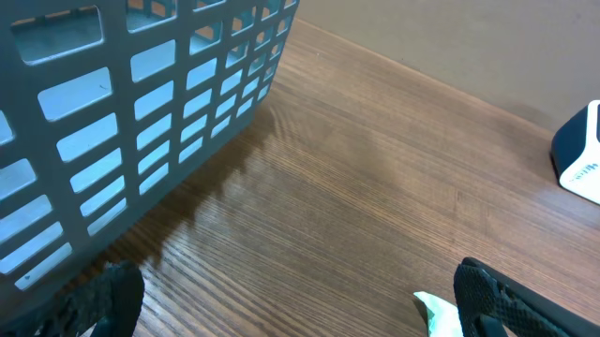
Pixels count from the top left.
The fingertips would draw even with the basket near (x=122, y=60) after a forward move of 0.056 m.
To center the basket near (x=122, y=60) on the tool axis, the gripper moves 0.070 m to the left and 0.058 m up.
